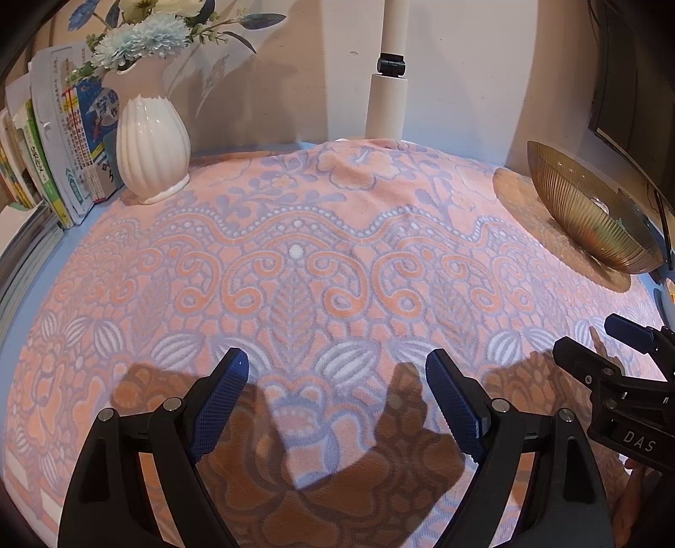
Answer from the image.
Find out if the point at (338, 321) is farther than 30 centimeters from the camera No.
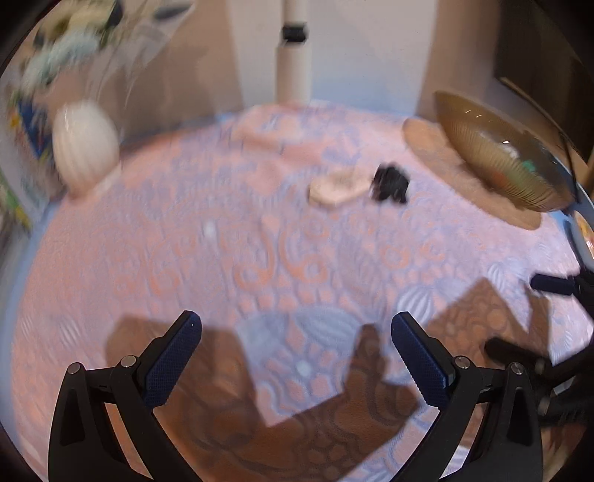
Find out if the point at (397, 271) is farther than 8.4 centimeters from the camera Yes.
